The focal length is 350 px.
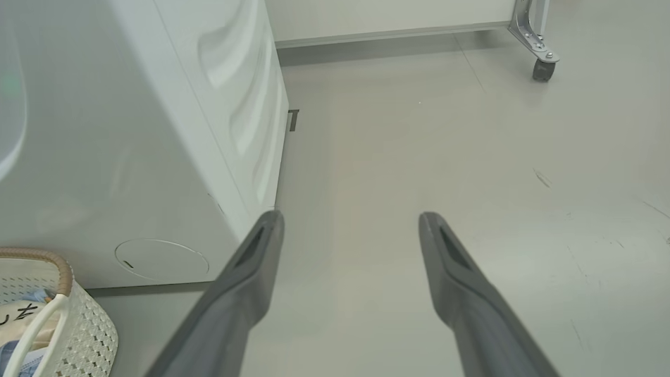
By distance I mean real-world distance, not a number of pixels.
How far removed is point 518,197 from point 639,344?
0.238 metres

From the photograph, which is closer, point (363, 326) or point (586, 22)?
point (363, 326)

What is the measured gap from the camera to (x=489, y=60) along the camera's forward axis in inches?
33.20

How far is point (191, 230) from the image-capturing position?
1.204 ft

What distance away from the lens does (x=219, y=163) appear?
1.136 feet

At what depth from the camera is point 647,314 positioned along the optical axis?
402 millimetres

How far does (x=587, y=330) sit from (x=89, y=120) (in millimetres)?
546

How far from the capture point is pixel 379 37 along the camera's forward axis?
0.839m

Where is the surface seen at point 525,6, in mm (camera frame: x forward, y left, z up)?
(781, -436, 417)

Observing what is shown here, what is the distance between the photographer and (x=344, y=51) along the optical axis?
94.8cm

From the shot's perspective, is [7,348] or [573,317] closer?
[7,348]

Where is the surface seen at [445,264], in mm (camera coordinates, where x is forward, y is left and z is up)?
(90, -29, -20)

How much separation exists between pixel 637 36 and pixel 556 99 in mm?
418

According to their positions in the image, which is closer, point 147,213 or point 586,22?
point 147,213

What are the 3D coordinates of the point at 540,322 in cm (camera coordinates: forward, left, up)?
(41.0, -24.5, -16.0)

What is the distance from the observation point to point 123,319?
1.510 feet

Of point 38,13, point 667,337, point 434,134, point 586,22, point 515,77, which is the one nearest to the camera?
point 38,13

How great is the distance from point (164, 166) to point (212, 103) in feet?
0.264

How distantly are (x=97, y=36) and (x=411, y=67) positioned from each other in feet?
2.465

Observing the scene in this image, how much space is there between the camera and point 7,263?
1.266 ft

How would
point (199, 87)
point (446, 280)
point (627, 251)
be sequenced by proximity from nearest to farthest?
point (446, 280)
point (199, 87)
point (627, 251)

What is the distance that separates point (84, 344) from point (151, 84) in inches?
11.76

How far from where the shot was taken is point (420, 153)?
2.076ft
